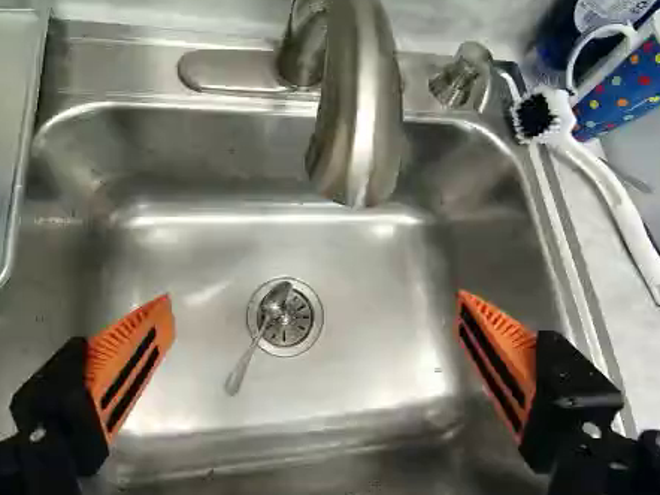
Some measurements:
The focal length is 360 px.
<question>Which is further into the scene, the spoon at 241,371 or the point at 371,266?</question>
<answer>the point at 371,266</answer>
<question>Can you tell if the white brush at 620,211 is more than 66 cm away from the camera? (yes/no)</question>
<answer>no</answer>
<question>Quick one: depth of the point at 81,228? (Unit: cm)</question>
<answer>40.6 cm</answer>
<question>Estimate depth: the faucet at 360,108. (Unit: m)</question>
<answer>0.165 m</answer>
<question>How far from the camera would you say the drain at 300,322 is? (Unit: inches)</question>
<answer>21.3 in</answer>
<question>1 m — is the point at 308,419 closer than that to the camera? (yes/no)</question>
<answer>yes</answer>
